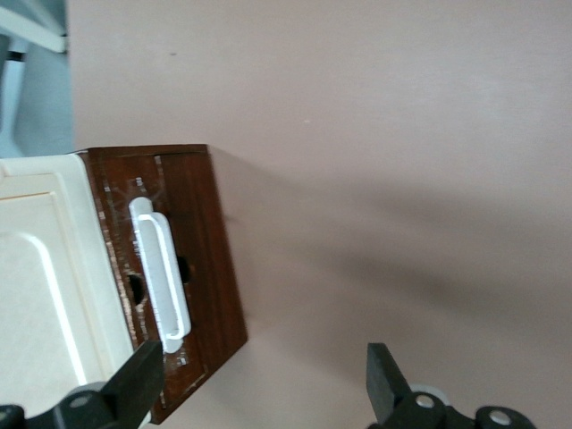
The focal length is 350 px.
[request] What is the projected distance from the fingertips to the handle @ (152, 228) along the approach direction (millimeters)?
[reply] Roughly 273 mm.
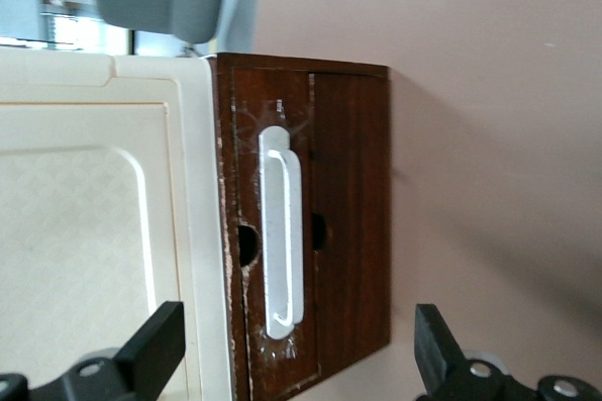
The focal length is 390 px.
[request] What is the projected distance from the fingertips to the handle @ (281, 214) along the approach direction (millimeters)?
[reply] Roughly 198 mm.
